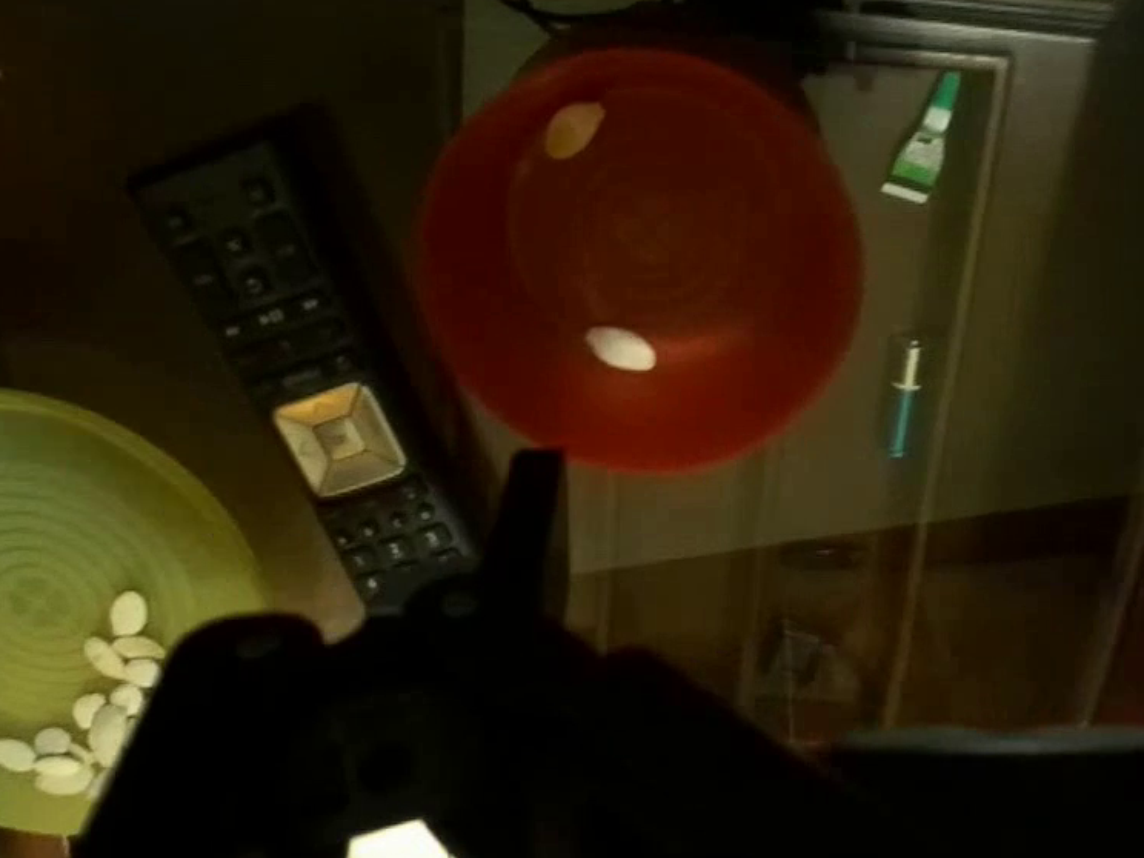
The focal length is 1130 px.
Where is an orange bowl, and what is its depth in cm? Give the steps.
Position in the image: (657, 242)
Edge pixels: (418, 251), (861, 268)
Size in the image = √((861 − 418)² + (268 − 251)²) = 443 px
True size ≈ 12.0 cm
Depth = focal length × true size ÷ size in the image = 1130 × 12.0 ÷ 443 = 30.6 cm
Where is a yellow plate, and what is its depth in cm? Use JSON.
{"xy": [43, 511], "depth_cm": 39.1}
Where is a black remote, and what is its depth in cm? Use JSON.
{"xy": [295, 348], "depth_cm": 33.6}
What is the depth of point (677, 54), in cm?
29.3
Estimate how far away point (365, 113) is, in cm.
34.2
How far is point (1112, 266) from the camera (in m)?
0.353
